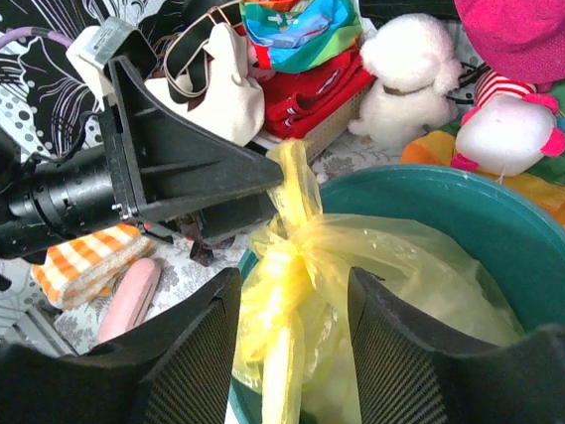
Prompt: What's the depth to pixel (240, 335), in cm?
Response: It's 19.4 cm away.

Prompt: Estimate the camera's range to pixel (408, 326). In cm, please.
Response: I'd say 8.4 cm.

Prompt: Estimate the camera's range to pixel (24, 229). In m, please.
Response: Somewhere near 0.232 m.

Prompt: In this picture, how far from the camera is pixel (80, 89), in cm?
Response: Approximately 69.9 cm.

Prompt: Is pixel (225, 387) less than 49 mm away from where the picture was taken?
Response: No

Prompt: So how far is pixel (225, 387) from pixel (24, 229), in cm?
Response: About 18.4 cm.

